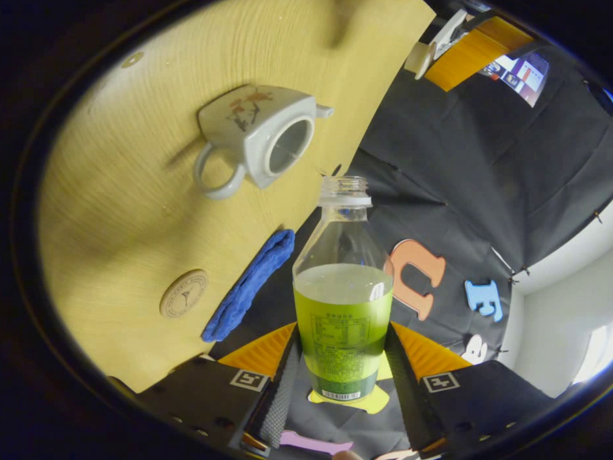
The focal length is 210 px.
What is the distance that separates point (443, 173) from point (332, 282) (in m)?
0.992

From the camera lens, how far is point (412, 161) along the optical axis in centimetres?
84.9

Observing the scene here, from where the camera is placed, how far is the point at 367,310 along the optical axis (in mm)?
99

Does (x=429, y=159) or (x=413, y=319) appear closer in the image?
(x=413, y=319)

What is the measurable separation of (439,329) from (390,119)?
3.489 feet

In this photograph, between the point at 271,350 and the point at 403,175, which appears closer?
the point at 271,350

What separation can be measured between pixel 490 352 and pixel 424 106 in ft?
5.130

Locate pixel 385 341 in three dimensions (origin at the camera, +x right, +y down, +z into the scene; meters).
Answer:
(0.052, 0.090, 0.120)

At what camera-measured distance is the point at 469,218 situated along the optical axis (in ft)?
2.994

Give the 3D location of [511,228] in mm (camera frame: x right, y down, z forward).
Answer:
(1147, -17, 750)

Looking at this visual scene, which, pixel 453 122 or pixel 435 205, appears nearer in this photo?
pixel 453 122

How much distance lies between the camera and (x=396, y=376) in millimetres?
82

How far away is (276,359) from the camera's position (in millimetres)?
90

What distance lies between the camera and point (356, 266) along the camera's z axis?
0.348ft

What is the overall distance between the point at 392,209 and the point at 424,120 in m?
0.484

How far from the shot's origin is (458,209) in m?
0.911

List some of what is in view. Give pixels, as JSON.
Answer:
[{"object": "open teapot", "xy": [255, 140]}]

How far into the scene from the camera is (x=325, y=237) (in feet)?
0.382
